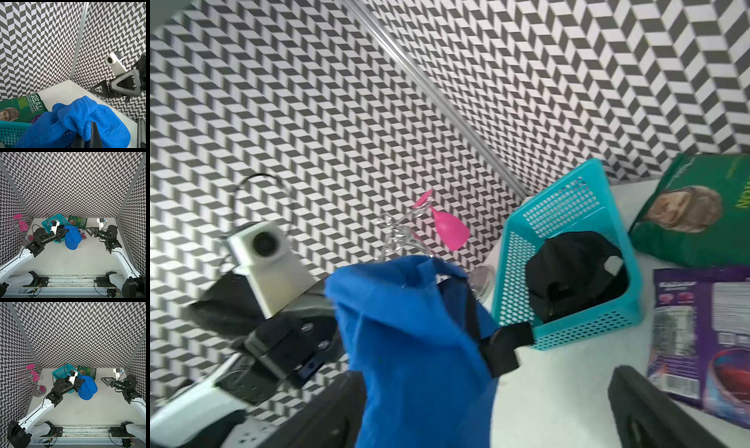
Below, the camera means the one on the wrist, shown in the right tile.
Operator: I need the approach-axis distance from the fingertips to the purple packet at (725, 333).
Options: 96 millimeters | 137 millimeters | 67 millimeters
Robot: 137 millimeters
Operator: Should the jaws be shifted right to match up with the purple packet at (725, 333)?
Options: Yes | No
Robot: Yes
